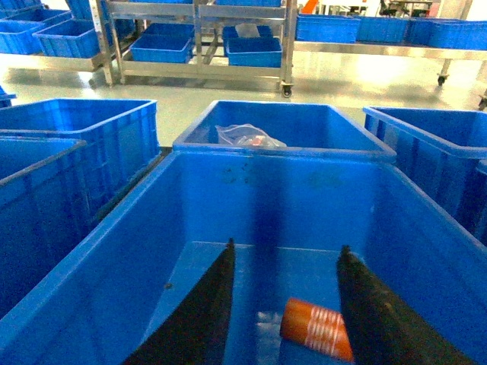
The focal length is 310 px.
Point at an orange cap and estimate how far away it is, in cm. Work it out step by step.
Position in the image: (319, 328)
Endpoints: (313, 349), (328, 309)
Span in pixels = √((328 - 313)² + (349 - 309)²) = 43 px
True span ≈ 4.4 cm
Distance = focal length × true span / span in pixels = 310 × 4.4 / 43 = 31.7 cm
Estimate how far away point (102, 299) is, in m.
0.246
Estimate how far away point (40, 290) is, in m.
0.187
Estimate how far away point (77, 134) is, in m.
0.514
